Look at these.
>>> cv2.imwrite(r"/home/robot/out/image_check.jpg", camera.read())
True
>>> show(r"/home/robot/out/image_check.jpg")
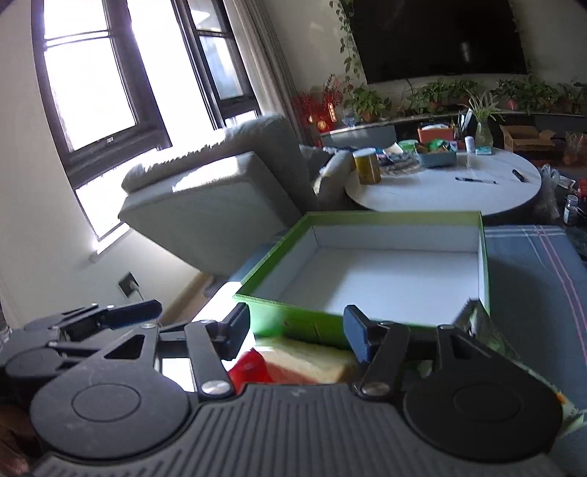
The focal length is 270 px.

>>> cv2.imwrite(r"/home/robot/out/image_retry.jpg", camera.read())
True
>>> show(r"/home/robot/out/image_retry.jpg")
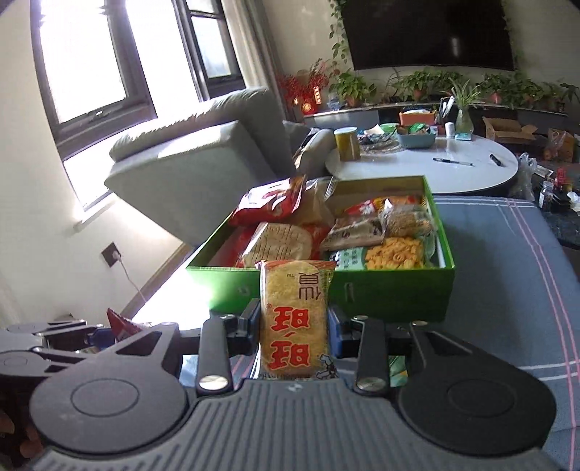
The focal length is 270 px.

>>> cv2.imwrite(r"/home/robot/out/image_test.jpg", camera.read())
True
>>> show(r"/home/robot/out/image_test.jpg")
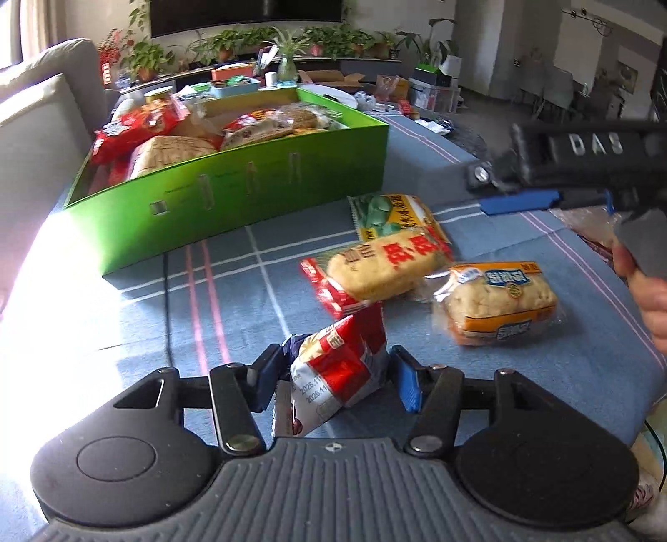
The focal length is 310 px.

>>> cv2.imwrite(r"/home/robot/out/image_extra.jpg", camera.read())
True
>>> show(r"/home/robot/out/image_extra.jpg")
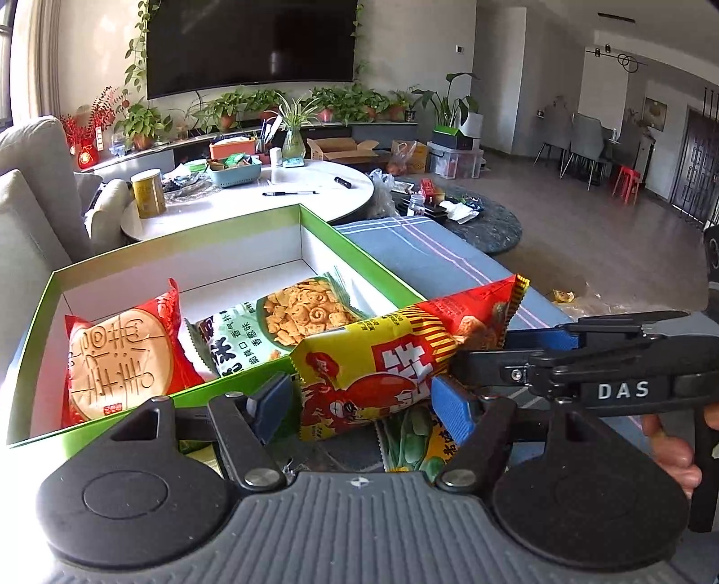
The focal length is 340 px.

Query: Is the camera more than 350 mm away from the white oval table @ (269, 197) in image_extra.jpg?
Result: Yes
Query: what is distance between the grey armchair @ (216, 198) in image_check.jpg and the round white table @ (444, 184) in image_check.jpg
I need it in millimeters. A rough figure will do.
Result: 679
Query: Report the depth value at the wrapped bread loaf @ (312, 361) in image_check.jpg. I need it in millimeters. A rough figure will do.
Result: 217
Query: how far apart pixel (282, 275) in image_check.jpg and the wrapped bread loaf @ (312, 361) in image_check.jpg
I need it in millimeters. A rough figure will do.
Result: 189
